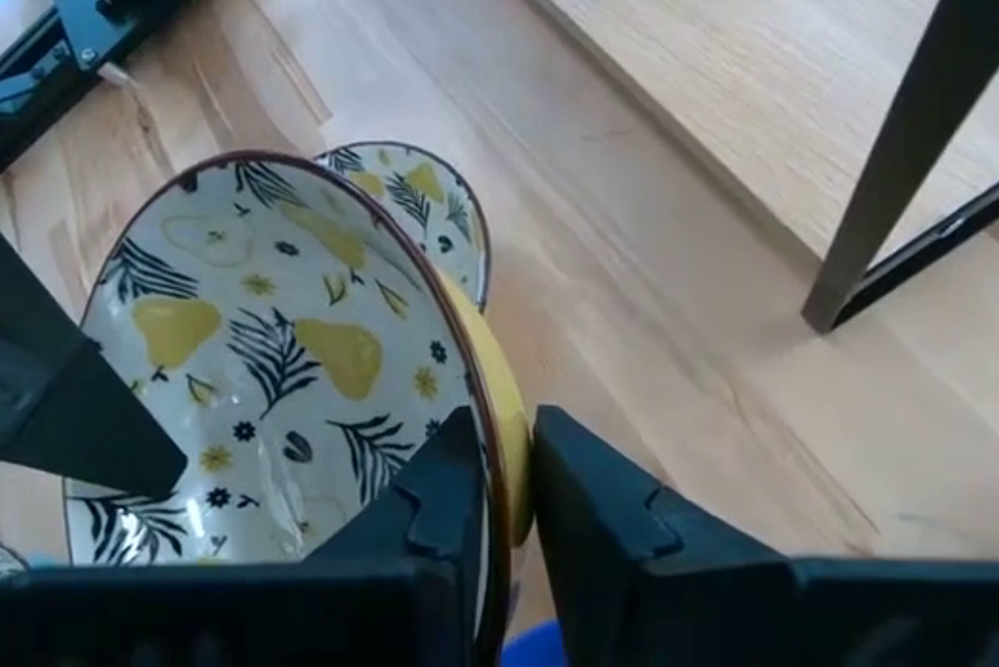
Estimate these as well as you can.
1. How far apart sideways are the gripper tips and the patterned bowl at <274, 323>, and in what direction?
left: 5.4 cm
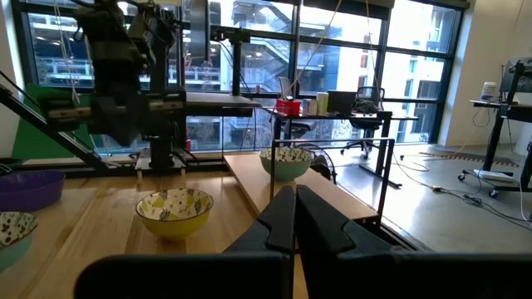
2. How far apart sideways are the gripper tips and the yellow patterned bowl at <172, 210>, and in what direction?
left: 18.7 cm
